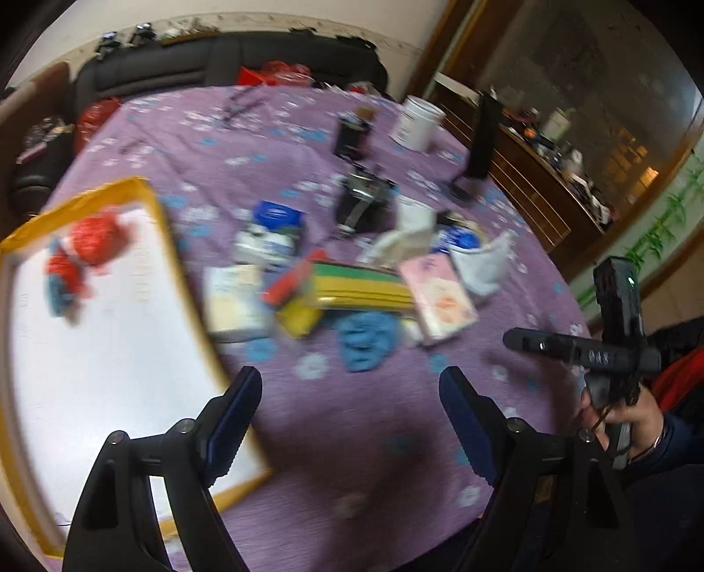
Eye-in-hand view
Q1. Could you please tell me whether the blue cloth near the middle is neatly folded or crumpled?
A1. It is crumpled.

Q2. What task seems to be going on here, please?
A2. Assorted items seem to be getting sorted or moved into a container using hand-held grippers.

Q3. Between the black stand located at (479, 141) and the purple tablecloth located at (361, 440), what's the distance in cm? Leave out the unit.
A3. 46.6

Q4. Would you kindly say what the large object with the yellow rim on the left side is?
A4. A white tray or shallow box

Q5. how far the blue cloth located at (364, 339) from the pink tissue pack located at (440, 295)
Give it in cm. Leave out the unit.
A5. 8.1

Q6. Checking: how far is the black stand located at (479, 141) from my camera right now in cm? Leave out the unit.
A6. 36.8

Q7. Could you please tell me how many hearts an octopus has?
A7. Three hearts

